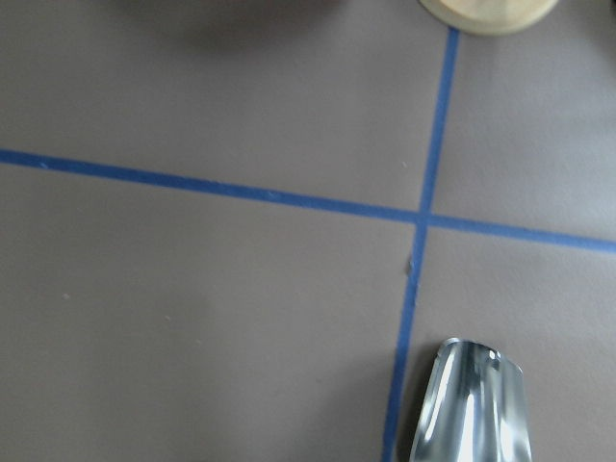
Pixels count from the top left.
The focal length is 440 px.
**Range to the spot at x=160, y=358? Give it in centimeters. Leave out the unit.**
33.2

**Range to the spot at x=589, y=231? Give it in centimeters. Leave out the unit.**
37.3

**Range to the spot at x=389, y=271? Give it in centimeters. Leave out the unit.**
35.2

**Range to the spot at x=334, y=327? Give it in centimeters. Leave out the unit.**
34.7

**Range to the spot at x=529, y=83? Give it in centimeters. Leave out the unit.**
36.3

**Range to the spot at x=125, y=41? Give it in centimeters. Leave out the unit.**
32.4

